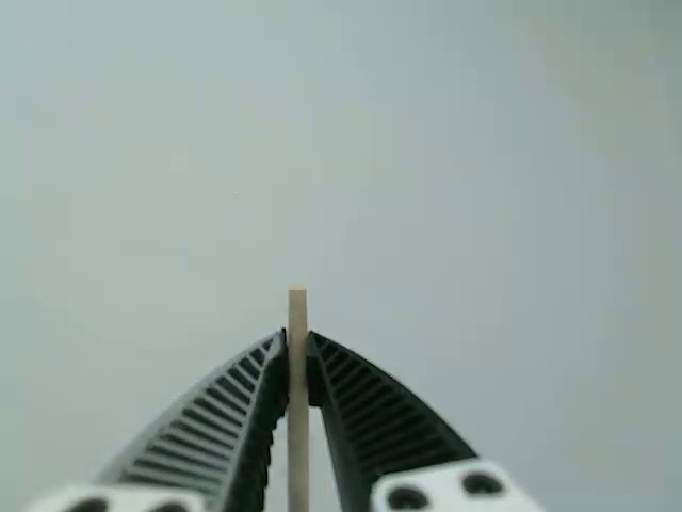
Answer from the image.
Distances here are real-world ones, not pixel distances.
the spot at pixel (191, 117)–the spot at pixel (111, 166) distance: 3 inches
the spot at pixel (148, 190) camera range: 15 inches
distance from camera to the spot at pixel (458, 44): 17 inches
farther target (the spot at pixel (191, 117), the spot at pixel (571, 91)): the spot at pixel (571, 91)
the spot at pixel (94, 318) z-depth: 14 inches
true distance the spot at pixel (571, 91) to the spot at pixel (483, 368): 11 inches
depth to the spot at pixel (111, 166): 15 inches
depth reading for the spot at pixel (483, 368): 16 inches
